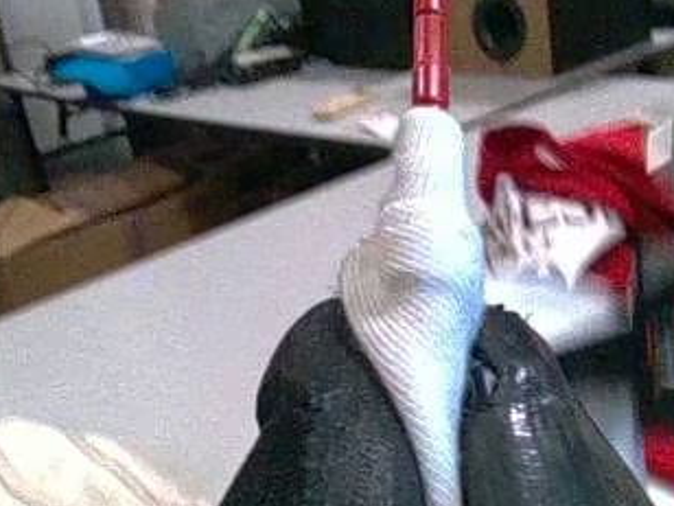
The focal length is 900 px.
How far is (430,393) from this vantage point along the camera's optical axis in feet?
0.225

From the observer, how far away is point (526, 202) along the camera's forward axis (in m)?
0.632

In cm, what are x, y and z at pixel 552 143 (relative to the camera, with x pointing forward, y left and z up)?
(65.6, -15.9, 8.1)

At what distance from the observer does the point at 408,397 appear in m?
0.068

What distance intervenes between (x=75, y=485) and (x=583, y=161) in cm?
40.5

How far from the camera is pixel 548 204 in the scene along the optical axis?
2.039 feet

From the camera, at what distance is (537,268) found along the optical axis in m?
0.592

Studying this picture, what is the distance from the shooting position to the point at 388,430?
0.220ft

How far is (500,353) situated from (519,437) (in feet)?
0.035

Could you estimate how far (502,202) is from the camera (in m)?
0.653

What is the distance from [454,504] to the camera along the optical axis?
0.216ft

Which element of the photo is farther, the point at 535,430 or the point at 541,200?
the point at 541,200

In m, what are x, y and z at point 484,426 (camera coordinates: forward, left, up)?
(0.069, -0.011, -0.014)

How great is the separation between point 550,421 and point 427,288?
1.4cm

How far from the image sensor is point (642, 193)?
1.934 ft

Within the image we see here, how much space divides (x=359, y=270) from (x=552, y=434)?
0.070 ft

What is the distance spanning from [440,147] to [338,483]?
32mm

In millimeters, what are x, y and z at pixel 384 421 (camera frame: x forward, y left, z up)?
(68, -3, -13)

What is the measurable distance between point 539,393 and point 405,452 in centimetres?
1.3
